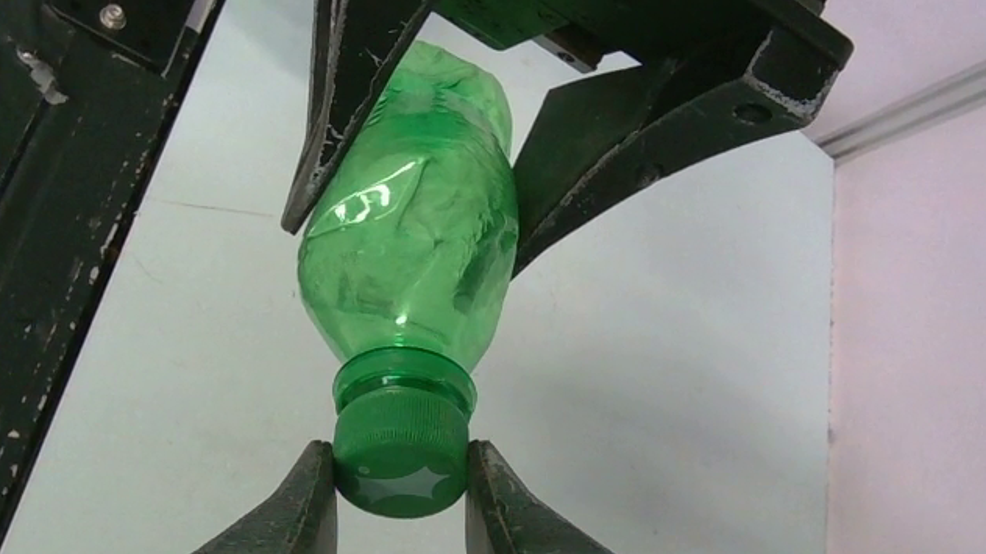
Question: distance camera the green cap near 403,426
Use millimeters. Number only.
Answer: 131

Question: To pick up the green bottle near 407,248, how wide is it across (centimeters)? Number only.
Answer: 5.3

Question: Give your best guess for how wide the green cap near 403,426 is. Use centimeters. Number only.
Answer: 2.6

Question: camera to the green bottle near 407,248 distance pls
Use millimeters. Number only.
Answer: 161

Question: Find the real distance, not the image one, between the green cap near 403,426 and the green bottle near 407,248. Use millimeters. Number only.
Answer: 50

